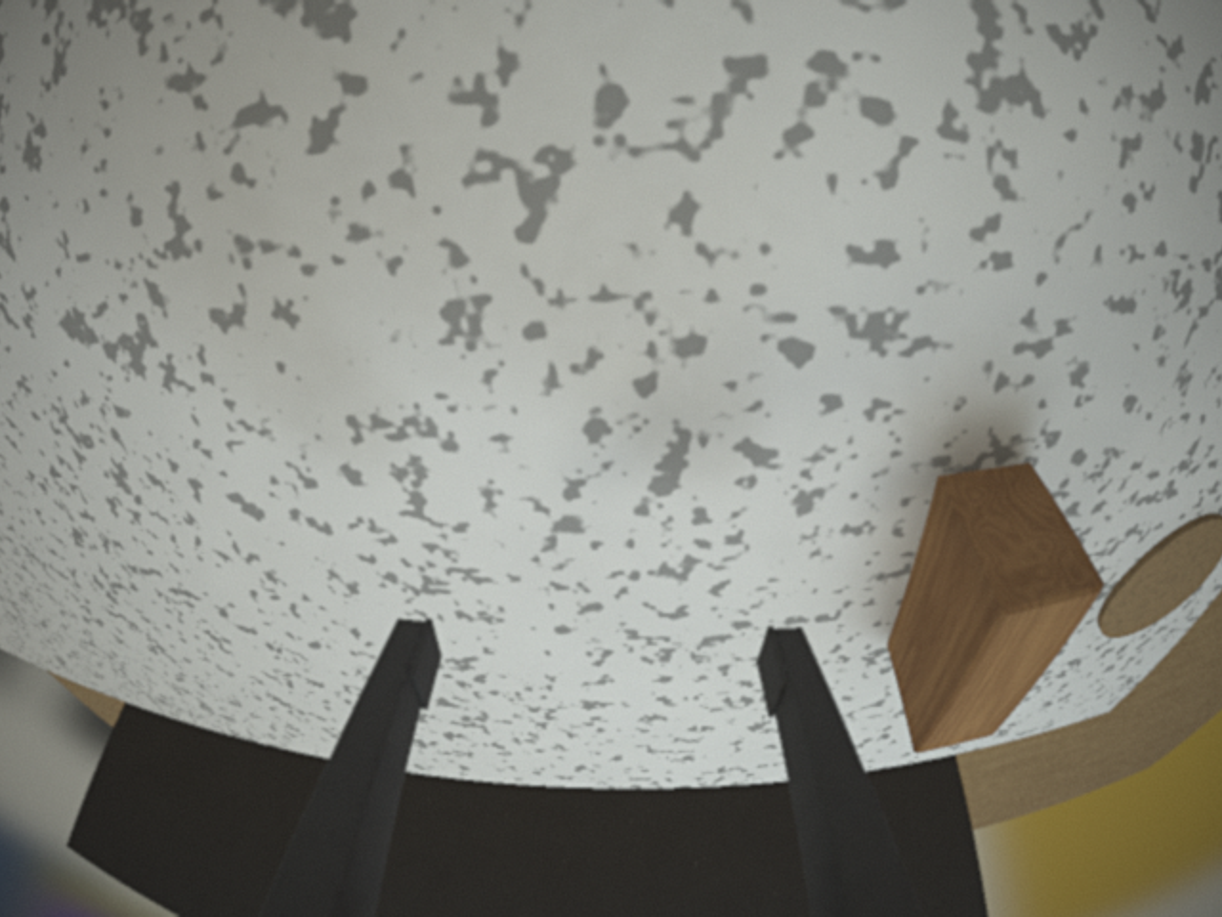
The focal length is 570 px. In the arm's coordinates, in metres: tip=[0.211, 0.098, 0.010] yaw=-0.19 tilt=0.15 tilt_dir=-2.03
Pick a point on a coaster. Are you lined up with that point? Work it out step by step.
Coaster: pixel (1165, 575)
Going straight down, the gripper lands at: (608, 510)
Gap right in the picture: about 0.260 m
Gap up in the picture: about -0.032 m
Picture right, in the arm's axes = (cos(yaw), sin(yaw)) = (cos(-0.19), sin(-0.19)) = (0.982, -0.189)
Picture up, in the arm's axes = (-sin(yaw), cos(yaw)) = (0.189, 0.982)
Move = gap right * picture right + gap up * picture up = 0.260 * (0.982, -0.189) + (-0.032) * (0.189, 0.982) = (0.249, -0.081) m
Target = tip + move = (0.211, 0.098) + (0.249, -0.081) = (0.460, 0.017) m
Distance to move = sqrt(0.249^2 + (-0.081)^2) = 0.262 m
Lined up (within 0.02 m)? 0.262 >= 0.02, so no
